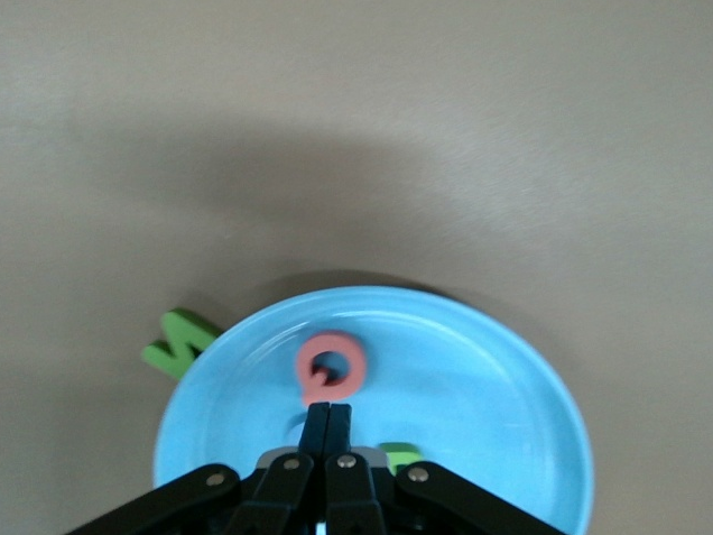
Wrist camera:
Estimate depth: the green letter seen at (400, 454). Measure in millimeters. Return JSON.
Answer: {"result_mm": 207}
Now find how far the red round D-like letter seen at (329, 365) is from the green letter seen at (400, 454). Measure in millimeters. Return JSON.
Answer: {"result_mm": 56}
What is the depth value of the red round D-like letter seen at (329, 365)? Measure in millimeters. Return JSON.
Answer: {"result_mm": 204}
How far are the surface at (498, 443) and the surface at (584, 481) from each other? Measure in millimeters. Return JSON.
Answer: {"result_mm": 39}
